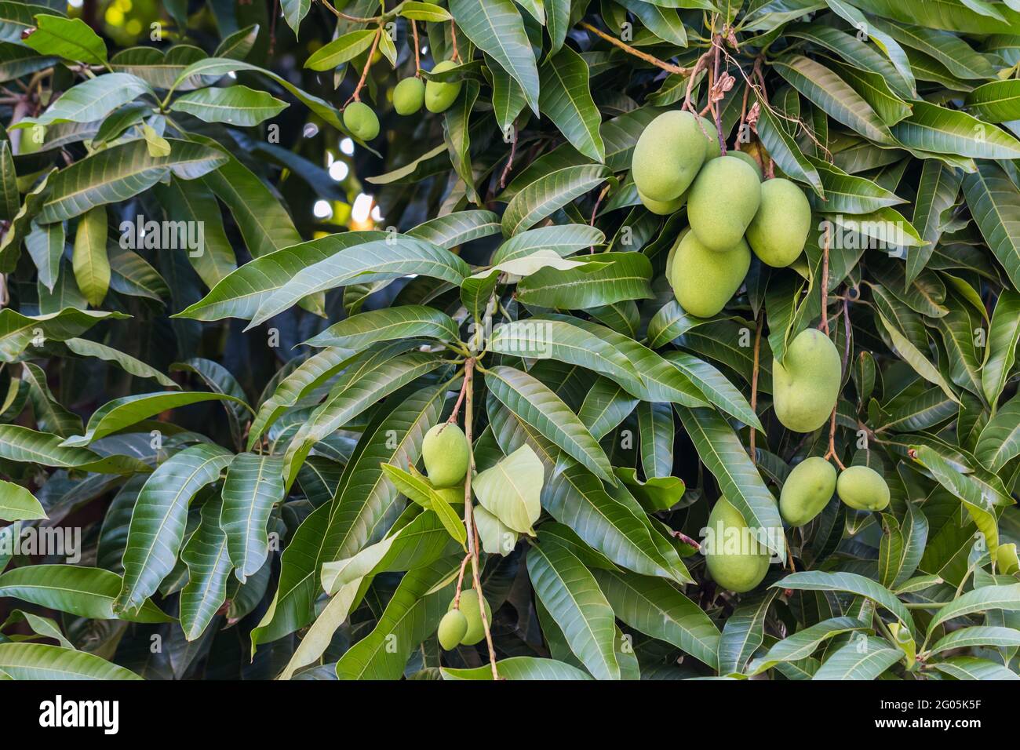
What is the longest dimension of the unripe mango near (806,382)? A rough figure will do. Use a full sentence. From one end to the other, the unripe mango near (806,382) is roughly 0.1m.
how far away is the unripe mango near (806,382) from the camera in this shot
A rough figure will do. Use a full sentence. From the lens, the unripe mango near (806,382) is about 1.3m away.
Which would the camera see as farther away: the mango leaf near (122,176) or the cluster of mangoes near (716,208)? Use a full sentence. When the mango leaf near (122,176) and the cluster of mangoes near (716,208) are compared by camera distance, the farther is the mango leaf.
Does the cluster of mangoes near (716,208) have a width larger than 0.07m? Yes.
